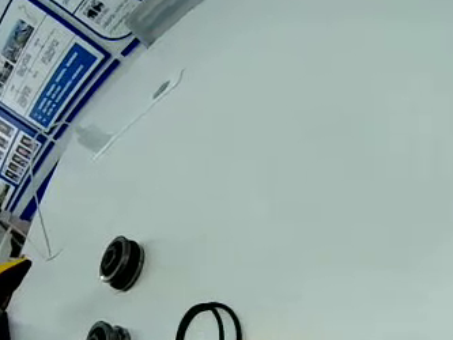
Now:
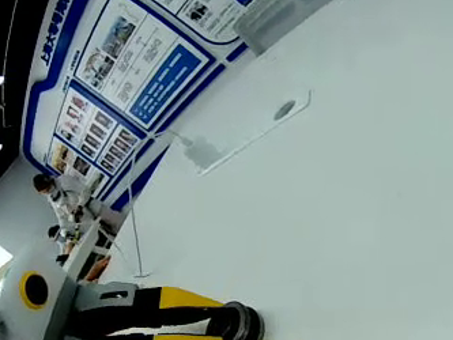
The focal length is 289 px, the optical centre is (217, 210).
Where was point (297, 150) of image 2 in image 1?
[168, 118]
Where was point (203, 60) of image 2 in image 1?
[98, 57]
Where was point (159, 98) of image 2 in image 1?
[57, 99]
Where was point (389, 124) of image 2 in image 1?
[238, 82]
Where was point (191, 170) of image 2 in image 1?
[85, 157]
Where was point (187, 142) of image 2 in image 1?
[79, 130]
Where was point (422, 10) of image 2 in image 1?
out of view
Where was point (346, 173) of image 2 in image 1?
[202, 125]
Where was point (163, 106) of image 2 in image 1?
[61, 107]
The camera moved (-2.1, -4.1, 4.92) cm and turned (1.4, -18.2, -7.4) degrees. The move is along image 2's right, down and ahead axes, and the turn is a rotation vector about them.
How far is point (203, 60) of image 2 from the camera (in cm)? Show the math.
In image 1: (98, 57)
Lens distortion: too large to triangulate
Depth ≈ 205.8 cm
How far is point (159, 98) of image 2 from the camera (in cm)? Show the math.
In image 1: (57, 99)
Lens distortion: too large to triangulate
Depth ≈ 246.1 cm
